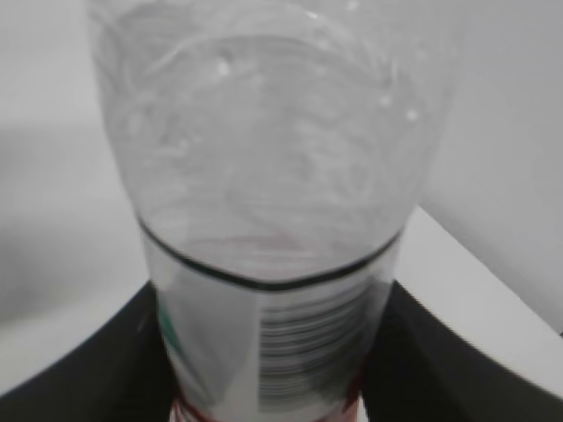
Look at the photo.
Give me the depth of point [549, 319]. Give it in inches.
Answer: 16.3 in.
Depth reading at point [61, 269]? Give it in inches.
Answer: 10.6 in.
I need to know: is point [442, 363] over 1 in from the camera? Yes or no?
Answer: Yes.
